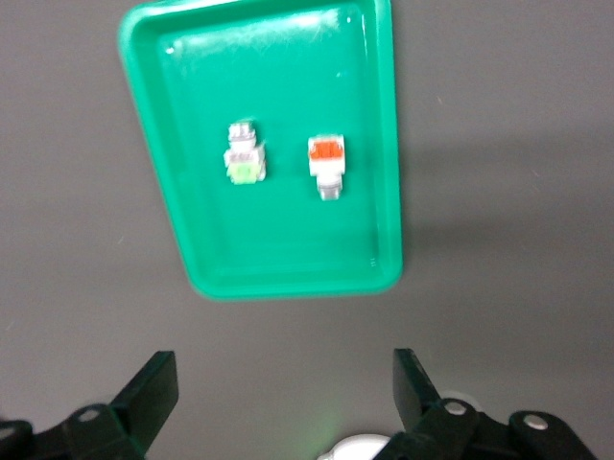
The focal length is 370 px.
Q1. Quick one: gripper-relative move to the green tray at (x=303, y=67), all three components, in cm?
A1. Right by 0.3 centimeters / up by 21.3 centimeters / forward by 23.3 centimeters

